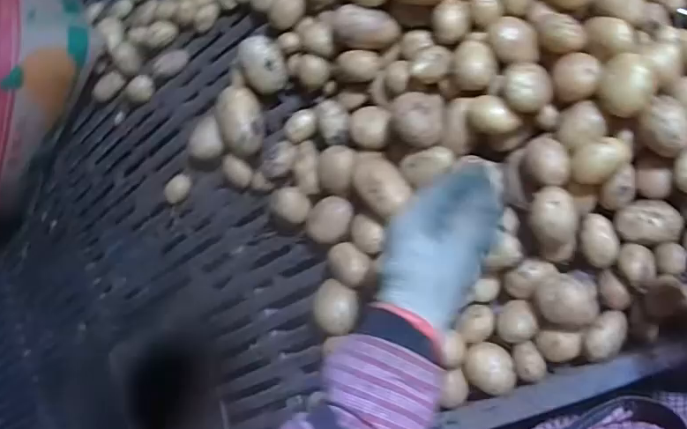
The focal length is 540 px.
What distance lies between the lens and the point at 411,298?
15.50 inches

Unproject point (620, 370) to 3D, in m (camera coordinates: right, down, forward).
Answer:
(0.266, 0.133, 0.451)

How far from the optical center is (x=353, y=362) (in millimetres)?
378

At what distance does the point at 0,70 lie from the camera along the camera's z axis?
0.662m

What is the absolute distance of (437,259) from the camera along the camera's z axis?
39.5cm

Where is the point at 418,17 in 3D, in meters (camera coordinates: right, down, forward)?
(0.083, -0.218, 0.563)

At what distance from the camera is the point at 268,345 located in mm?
690

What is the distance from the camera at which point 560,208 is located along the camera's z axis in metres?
0.457

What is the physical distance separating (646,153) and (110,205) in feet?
2.533

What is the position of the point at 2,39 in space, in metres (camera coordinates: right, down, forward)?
(-0.486, -0.290, 0.660)

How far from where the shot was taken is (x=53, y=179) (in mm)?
913

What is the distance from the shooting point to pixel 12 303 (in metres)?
0.989

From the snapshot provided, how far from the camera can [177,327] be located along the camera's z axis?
767mm
